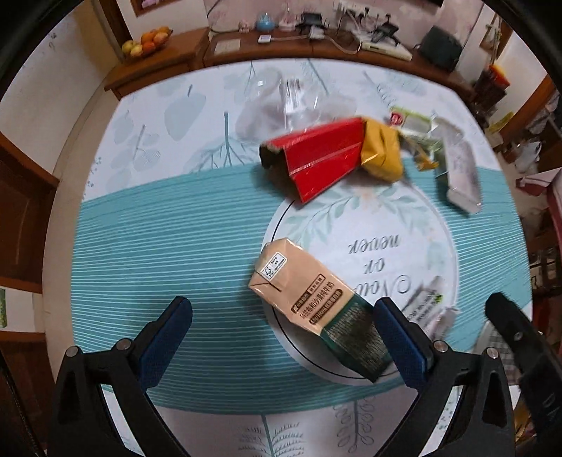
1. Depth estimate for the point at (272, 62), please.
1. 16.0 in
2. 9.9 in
2. 9.9 in
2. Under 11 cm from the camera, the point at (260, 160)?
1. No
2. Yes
1. No
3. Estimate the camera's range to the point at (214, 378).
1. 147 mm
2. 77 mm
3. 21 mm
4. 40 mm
1. 147 mm
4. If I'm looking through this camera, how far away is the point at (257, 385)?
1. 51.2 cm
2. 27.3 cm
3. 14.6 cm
3. 14.6 cm
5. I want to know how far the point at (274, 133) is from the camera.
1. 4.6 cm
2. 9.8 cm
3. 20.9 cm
3. 20.9 cm
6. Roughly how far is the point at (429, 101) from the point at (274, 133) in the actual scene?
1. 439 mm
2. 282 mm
2. 282 mm
